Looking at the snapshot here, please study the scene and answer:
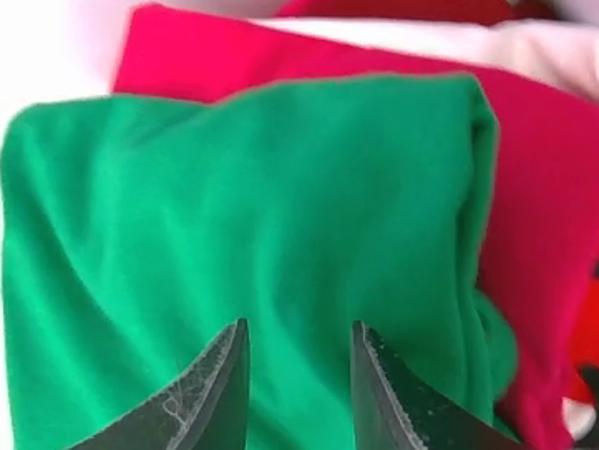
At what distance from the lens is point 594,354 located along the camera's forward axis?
0.642 ft

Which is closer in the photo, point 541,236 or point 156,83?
point 541,236

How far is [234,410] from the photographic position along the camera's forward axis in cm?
12.2

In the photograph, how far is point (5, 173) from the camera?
23.0 cm

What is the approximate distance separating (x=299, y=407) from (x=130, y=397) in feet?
0.233

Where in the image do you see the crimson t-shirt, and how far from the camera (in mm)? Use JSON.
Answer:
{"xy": [558, 173], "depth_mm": 180}

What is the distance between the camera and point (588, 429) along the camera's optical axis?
19.3 cm

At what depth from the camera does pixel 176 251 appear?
0.184m

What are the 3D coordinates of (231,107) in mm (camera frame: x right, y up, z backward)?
(-19, 33, -185)

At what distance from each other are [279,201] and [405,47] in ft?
0.309

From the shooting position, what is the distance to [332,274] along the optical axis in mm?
160

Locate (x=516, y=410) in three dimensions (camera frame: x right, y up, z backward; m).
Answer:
(0.063, -0.054, -0.186)

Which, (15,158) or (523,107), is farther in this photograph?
(15,158)

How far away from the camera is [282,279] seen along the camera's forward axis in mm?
160

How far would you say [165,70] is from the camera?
0.777 ft

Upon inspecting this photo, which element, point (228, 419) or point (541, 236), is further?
point (541, 236)

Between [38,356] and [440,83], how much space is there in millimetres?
163

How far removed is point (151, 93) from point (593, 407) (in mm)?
179
